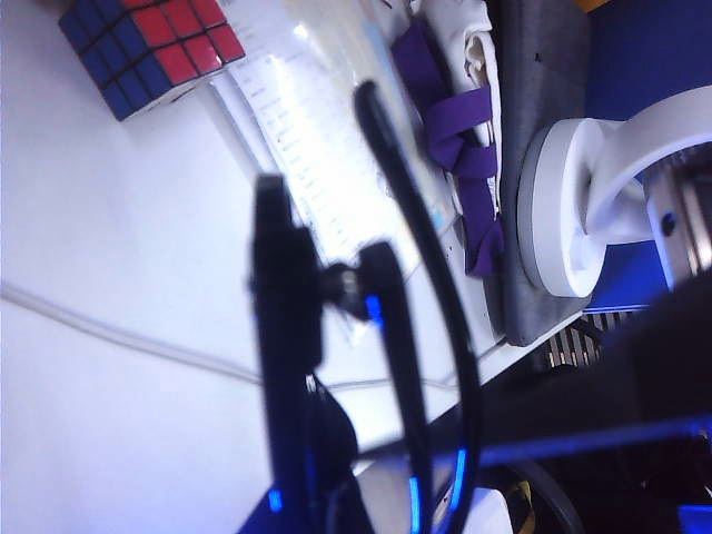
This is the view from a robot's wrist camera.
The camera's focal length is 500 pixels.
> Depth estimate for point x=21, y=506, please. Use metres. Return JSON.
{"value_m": 0.228}
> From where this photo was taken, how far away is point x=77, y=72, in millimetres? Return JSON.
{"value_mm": 274}
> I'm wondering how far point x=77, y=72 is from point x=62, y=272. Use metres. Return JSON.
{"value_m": 0.109}
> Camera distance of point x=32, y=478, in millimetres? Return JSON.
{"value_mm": 233}
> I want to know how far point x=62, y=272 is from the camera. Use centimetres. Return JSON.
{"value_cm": 25.5}
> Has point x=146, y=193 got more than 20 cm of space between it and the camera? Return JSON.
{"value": true}
